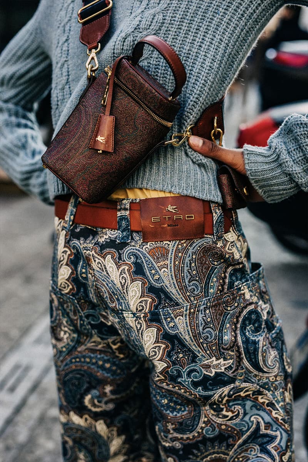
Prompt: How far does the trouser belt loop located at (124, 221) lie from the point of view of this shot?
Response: 118.7 cm.

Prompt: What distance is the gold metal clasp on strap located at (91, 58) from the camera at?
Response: 117.5 cm.

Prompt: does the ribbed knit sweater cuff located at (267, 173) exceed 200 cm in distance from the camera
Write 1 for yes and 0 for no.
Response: 0

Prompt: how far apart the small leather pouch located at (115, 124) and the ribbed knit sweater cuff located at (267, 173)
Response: 26.9 cm.

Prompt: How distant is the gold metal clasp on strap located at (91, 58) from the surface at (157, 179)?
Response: 22.1 cm.

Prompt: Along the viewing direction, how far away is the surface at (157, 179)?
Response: 118.7 cm.

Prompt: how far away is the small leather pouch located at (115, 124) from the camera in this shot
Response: 113.2 cm.

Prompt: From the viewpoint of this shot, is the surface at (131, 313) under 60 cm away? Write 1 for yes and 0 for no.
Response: 0

